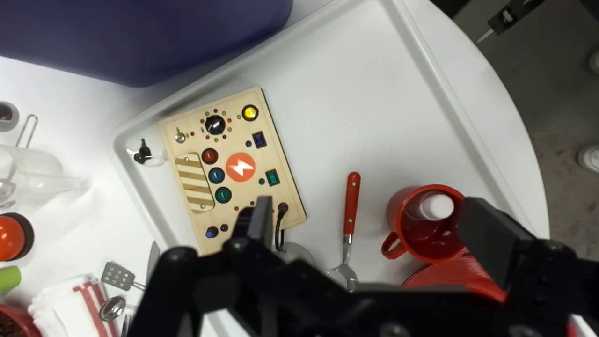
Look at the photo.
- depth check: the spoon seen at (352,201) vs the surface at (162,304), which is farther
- The spoon seen at (352,201).
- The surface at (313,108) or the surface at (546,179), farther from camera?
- The surface at (546,179).
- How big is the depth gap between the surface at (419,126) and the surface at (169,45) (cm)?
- About 9.8 centimeters.
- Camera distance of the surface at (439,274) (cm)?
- About 47.3 centimeters.
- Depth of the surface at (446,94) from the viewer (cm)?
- About 46.1 centimeters.
